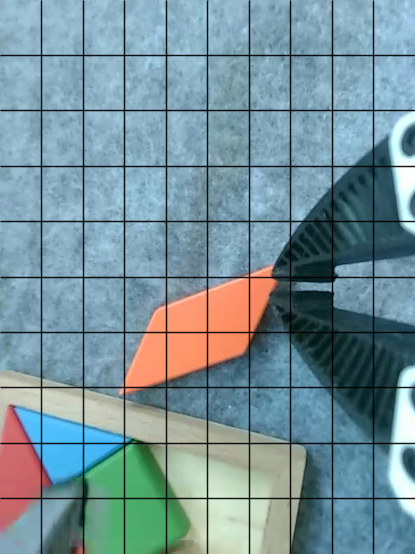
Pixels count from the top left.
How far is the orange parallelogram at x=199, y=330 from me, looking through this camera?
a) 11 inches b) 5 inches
b
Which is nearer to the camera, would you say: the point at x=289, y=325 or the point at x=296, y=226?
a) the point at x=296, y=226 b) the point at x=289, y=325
b
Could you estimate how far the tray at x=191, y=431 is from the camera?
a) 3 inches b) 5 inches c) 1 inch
b
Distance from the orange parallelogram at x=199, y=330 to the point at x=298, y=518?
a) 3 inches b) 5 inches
a
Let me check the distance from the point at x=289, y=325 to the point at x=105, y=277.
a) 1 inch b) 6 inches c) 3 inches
c
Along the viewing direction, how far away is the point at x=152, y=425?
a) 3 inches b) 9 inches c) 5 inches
c
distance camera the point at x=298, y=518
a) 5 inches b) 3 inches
a
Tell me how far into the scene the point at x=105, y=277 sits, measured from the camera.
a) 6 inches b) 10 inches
a
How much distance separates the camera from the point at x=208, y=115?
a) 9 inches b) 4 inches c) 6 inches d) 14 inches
c
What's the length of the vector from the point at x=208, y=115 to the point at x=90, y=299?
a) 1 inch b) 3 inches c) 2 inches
b
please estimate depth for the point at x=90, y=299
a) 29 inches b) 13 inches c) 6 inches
c
